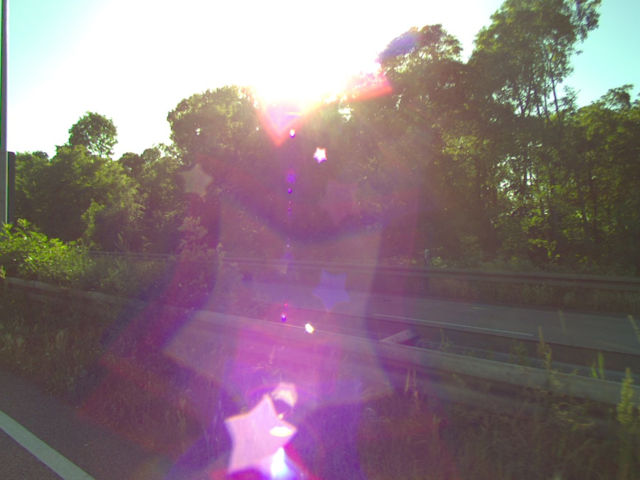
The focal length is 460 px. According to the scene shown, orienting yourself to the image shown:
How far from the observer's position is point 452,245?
30.5 meters

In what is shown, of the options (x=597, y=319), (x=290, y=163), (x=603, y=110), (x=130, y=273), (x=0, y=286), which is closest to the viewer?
(x=130, y=273)

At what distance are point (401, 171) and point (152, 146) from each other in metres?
47.7

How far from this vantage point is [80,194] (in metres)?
37.5

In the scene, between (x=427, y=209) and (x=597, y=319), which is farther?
(x=427, y=209)

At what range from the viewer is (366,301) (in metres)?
12.0

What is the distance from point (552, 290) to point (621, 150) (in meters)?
45.9

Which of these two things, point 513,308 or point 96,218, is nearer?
point 513,308

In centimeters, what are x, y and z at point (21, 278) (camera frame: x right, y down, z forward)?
(-472, 60, 702)

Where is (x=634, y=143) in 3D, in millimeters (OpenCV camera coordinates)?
(30318, -9093, 47231)

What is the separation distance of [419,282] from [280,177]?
29.6 ft

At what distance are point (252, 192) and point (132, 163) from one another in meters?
63.3

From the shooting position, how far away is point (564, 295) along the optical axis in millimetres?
11616

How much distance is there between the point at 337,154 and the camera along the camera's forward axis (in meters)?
21.8

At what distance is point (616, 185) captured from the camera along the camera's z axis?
57226 millimetres

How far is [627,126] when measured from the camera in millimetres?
51279

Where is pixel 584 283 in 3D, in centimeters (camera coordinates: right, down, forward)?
(613, 97, 1138)

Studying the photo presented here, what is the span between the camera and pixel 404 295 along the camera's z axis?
13.5 metres

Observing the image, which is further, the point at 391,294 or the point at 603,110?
the point at 603,110

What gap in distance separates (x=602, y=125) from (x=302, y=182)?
3878cm

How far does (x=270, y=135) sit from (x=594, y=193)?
49.6 meters

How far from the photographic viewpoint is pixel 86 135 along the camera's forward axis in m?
62.8

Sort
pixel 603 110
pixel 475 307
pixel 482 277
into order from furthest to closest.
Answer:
1. pixel 603 110
2. pixel 482 277
3. pixel 475 307
